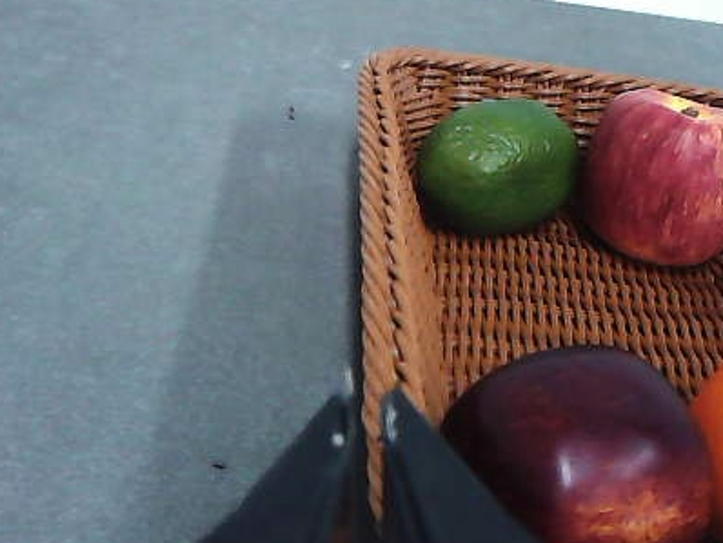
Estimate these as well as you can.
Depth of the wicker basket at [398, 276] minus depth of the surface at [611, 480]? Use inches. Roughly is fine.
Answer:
2 in
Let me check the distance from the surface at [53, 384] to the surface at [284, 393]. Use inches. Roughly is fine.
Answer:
3 in
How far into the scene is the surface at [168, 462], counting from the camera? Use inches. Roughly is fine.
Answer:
10 in
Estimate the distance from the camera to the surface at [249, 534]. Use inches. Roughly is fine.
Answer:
3 in
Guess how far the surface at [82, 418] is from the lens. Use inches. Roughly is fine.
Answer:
11 in
